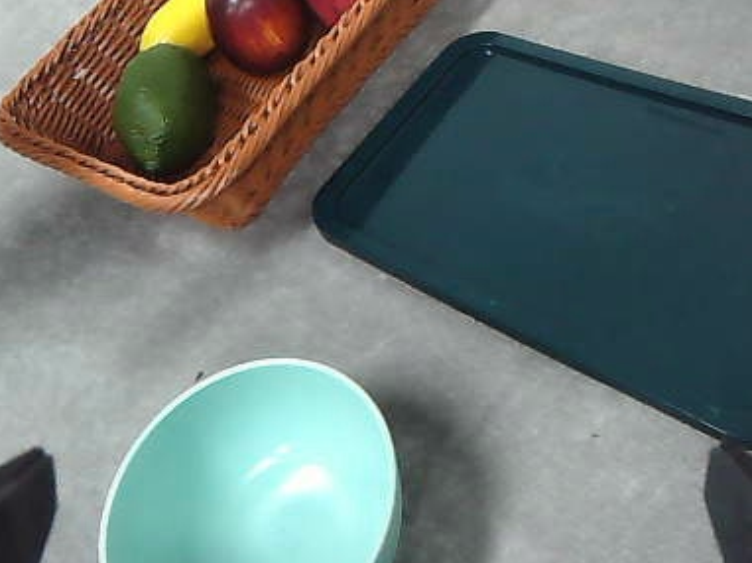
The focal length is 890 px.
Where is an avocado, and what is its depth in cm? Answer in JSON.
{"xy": [164, 101], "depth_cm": 50.5}
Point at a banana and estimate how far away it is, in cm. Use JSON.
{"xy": [178, 22], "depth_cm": 55.4}
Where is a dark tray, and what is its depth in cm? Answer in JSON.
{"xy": [693, 245], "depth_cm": 40.0}
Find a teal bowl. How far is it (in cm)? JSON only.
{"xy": [249, 540], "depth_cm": 38.2}
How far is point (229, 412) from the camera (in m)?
0.383
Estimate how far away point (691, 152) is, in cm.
43.2
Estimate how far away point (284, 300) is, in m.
0.461
